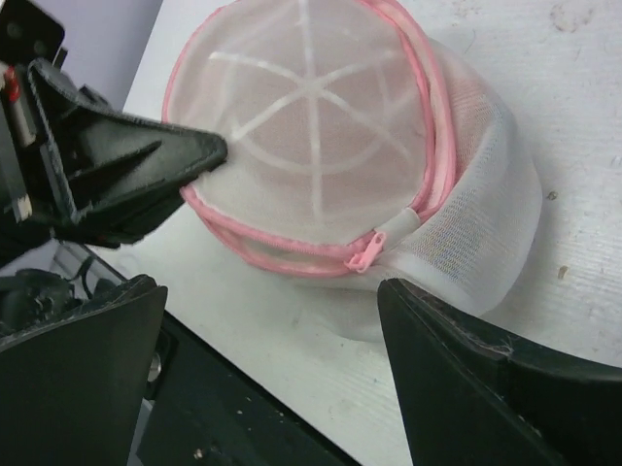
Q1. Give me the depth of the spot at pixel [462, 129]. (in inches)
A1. Looks like 8.8 inches.

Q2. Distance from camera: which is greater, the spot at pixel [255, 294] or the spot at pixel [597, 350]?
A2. Probably the spot at pixel [255, 294].

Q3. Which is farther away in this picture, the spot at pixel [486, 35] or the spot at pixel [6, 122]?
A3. That's the spot at pixel [486, 35].

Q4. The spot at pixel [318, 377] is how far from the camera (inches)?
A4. Approximately 12.1 inches.

